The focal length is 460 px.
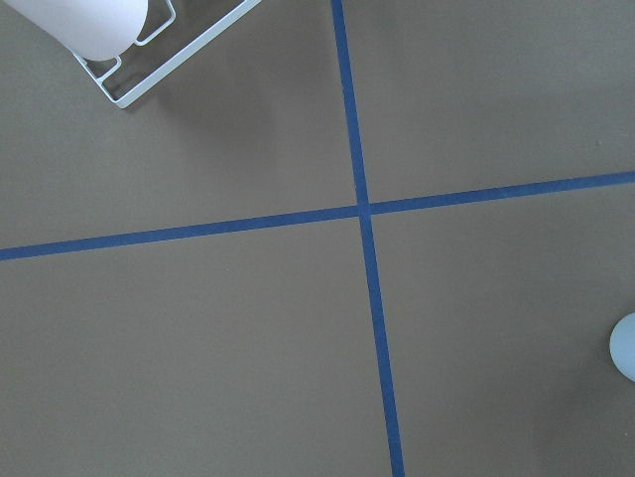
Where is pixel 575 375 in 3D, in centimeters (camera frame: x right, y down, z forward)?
(21.1, 10.9, 37.7)

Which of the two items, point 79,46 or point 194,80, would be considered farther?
point 194,80

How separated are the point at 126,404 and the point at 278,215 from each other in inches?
8.14

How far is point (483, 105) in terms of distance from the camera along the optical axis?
1.314 feet

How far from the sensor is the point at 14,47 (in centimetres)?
42.8

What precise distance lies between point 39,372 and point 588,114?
52.4cm

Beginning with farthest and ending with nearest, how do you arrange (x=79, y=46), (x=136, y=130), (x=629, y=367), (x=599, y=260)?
(x=136, y=130), (x=599, y=260), (x=629, y=367), (x=79, y=46)

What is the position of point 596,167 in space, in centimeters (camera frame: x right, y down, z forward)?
(23.7, -6.3, 39.1)

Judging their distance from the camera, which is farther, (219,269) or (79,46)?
(219,269)

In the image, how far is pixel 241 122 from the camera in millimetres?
410

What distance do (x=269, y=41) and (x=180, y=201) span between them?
164mm

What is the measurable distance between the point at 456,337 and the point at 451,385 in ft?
0.128

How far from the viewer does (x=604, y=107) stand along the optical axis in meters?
0.395

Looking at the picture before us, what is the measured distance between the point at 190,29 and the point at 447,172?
0.867 ft

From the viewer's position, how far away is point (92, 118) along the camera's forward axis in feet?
1.369

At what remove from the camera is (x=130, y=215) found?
407mm

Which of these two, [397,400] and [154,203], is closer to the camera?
[397,400]

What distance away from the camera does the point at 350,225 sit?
1.302 feet

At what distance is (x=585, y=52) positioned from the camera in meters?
0.400

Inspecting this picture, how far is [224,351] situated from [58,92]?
28.0cm

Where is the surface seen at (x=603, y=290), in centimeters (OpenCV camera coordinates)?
(23.7, 4.1, 38.1)

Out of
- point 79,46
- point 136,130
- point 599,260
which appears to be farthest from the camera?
point 136,130

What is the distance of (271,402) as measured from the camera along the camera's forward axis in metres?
0.386
